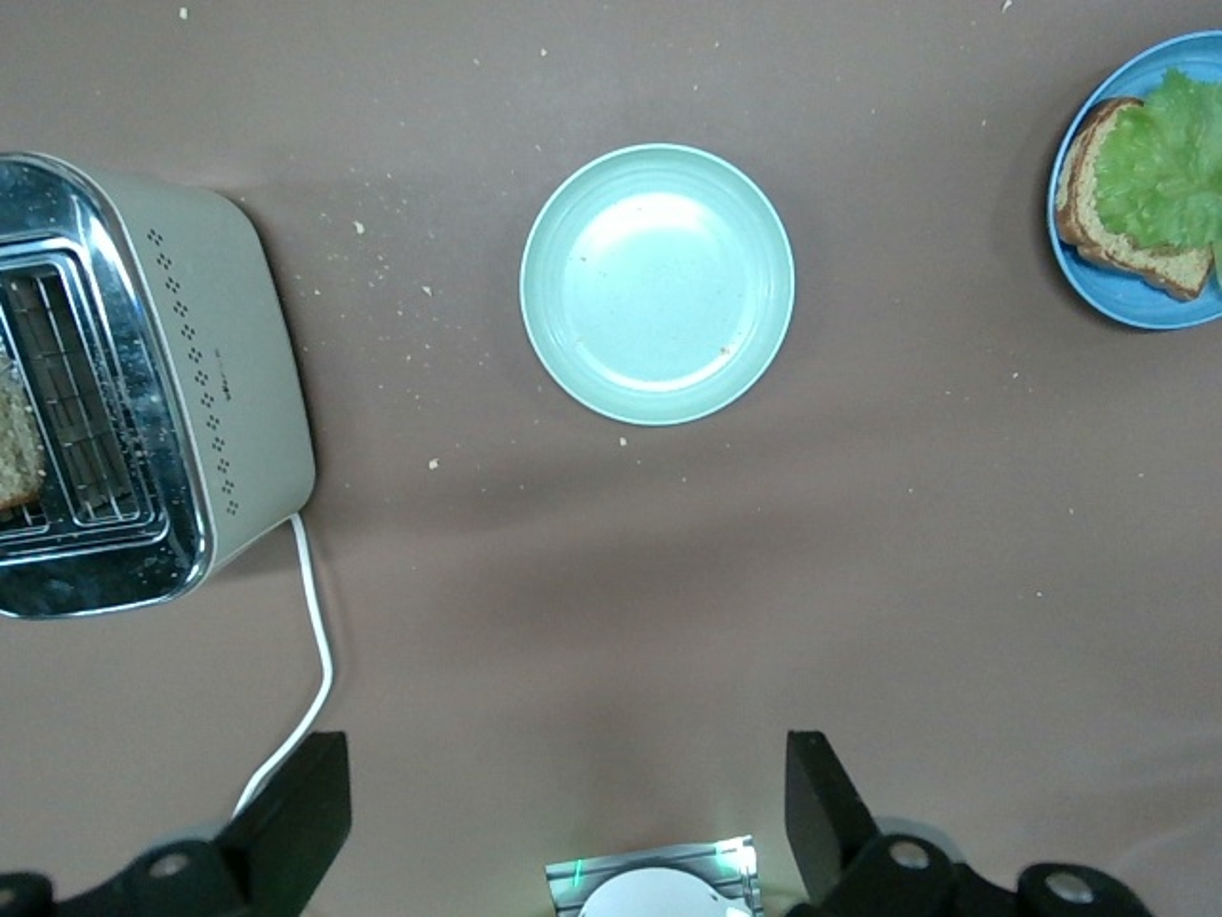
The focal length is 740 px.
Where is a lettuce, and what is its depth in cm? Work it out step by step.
Pixel: (1159, 157)
Endpoints: (1158, 88), (1158, 245)
Span in the image = 245 - 88 = 157 px
True span ≈ 10.4 cm
Distance from the camera = focal length * true span / span in the image = 740 * 10.4 / 157 = 49.0 cm
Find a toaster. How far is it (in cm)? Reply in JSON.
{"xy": [146, 344], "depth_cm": 38.5}
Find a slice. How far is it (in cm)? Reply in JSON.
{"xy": [1180, 272], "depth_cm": 52.9}
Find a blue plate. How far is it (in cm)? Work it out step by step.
Pixel: (659, 258)
Endpoints: (657, 146), (657, 425)
Span in the image = 425 - 146 = 279 px
True span ≈ 19.8 cm
Distance from the camera = focal length * true span / span in the image = 740 * 19.8 / 279 = 52.5 cm
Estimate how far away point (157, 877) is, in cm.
10.0
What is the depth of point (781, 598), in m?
0.619
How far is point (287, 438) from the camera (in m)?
0.524
